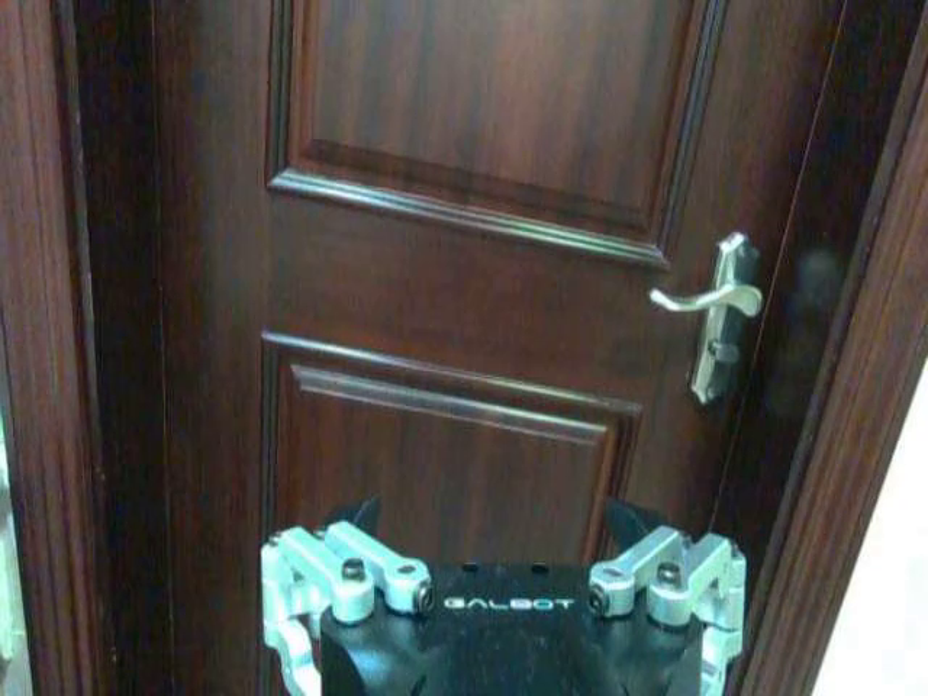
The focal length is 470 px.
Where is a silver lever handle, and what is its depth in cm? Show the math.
Pixel: (746, 297)
Edge pixels: (651, 300), (761, 300)
Size in the image = 761 - 651 = 110 px
Real size ≈ 11.6 cm
Distance = focal length · real size / size in the image = 470 · 11.6 / 110 = 49.6 cm
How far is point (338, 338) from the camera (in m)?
0.549
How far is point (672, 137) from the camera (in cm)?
49.5
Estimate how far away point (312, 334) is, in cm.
54.8
